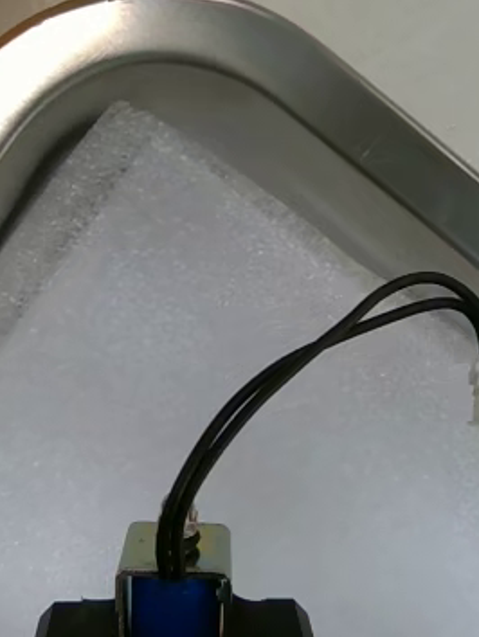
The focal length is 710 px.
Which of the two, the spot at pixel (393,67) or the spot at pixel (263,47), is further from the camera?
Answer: spot at pixel (393,67)
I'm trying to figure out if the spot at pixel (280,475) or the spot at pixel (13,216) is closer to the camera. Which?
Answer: spot at pixel (13,216)
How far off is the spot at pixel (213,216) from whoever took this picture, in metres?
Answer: 0.134
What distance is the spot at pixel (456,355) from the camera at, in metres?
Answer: 0.151
